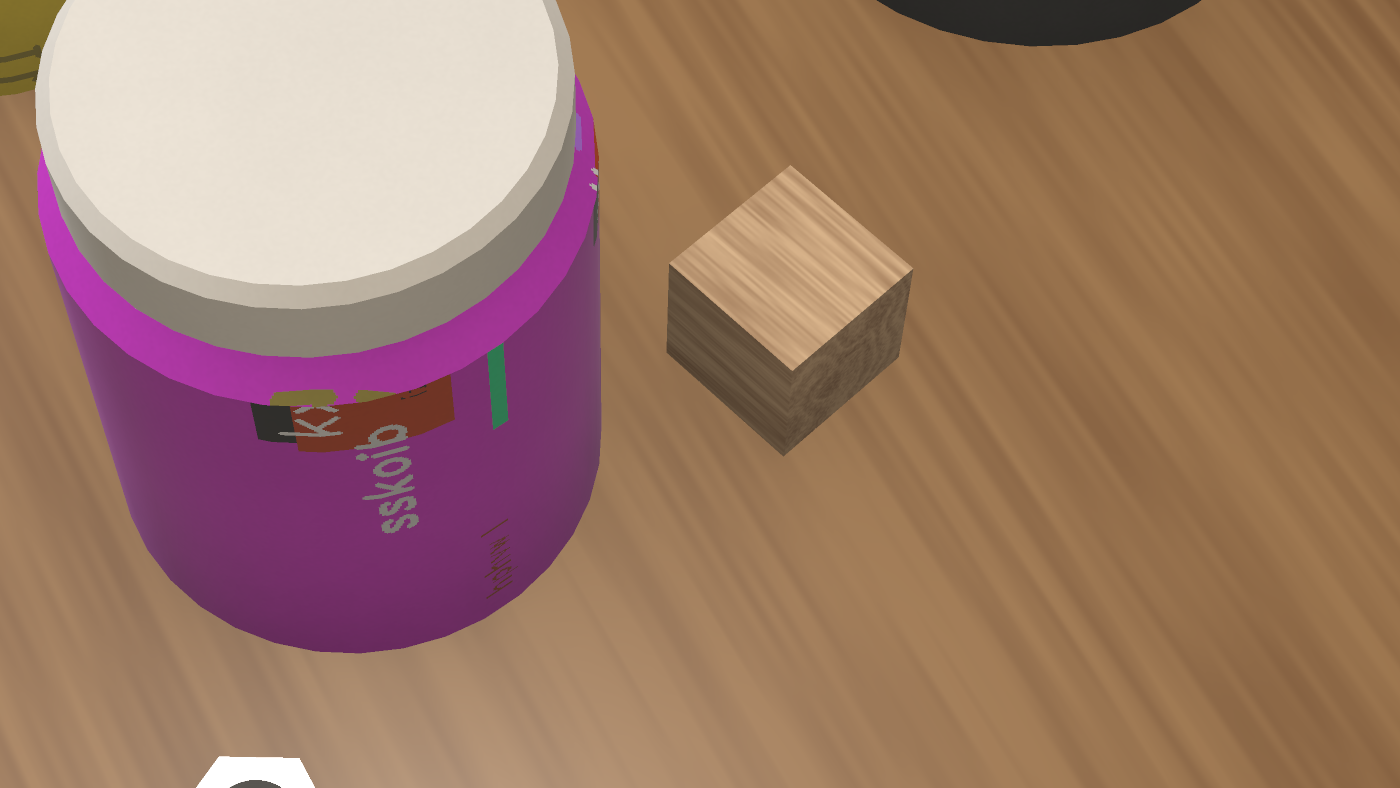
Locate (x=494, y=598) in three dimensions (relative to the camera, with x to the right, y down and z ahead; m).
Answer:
(-0.029, 0.029, 0.410)

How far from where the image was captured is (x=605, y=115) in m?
0.466

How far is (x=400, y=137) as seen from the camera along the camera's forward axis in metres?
0.345

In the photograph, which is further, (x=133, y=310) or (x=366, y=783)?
(x=366, y=783)

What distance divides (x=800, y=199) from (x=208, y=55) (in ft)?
0.356

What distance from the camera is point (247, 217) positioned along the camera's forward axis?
1.112 feet

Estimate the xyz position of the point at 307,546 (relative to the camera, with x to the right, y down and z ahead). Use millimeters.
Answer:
(-52, 20, 382)

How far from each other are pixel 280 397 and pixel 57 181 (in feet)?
0.121

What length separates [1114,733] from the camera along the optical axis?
41.4cm

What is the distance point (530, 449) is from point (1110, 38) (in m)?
0.146

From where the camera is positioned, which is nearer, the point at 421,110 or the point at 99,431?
the point at 421,110

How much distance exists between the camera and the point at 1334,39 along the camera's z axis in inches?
18.81

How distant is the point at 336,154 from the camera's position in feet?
1.128

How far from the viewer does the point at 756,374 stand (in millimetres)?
423

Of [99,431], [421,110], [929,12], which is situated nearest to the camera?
[421,110]

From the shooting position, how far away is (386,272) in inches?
13.22

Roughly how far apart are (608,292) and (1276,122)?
114mm
